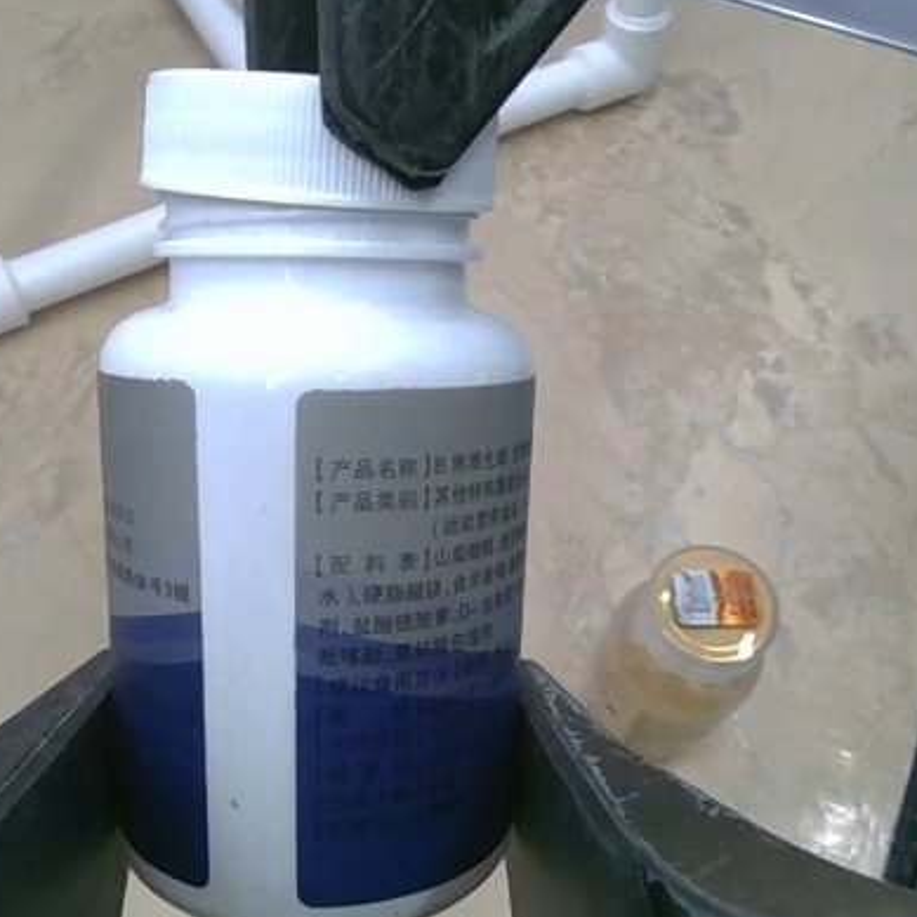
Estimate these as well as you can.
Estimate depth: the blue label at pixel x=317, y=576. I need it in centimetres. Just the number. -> 10.4
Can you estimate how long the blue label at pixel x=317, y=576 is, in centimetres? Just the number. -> 5.5
